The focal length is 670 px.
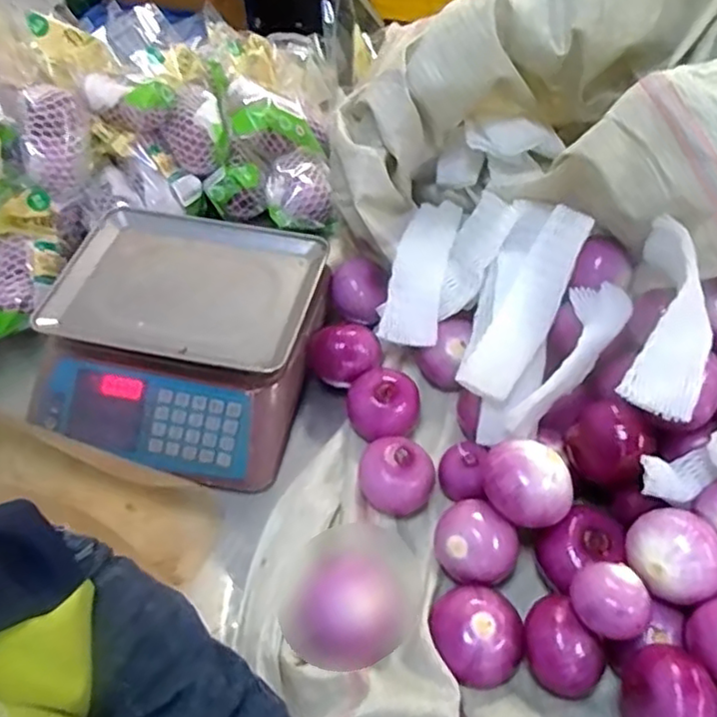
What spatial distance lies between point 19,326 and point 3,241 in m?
0.141

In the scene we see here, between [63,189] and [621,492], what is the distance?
2.885 ft

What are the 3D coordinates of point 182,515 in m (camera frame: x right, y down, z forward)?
(-0.205, 0.182, 0.773)

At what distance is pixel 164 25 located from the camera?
120.6cm

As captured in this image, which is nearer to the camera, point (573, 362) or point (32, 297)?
point (573, 362)

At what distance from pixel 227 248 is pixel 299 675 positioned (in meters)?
0.557

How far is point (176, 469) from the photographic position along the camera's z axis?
0.806 metres

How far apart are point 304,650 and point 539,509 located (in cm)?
27.1

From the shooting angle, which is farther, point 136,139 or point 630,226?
point 136,139

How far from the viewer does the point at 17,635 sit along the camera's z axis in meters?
0.328

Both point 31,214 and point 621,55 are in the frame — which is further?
point 31,214

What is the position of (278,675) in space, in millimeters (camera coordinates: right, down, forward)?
(-78, 306, 643)

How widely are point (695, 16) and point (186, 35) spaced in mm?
923

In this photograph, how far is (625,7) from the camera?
0.783 metres

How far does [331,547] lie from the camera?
72.8 centimetres

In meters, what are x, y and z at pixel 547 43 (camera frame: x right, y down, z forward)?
(0.232, -0.386, 0.816)

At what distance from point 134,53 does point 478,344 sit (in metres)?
0.808

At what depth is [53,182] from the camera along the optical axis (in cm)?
99.9

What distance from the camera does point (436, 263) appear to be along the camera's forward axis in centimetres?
88.1

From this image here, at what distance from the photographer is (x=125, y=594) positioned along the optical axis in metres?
0.412

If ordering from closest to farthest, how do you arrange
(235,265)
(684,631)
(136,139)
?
(684,631), (235,265), (136,139)

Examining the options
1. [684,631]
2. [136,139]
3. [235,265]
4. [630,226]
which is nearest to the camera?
[684,631]

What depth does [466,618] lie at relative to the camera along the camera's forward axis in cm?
65.5
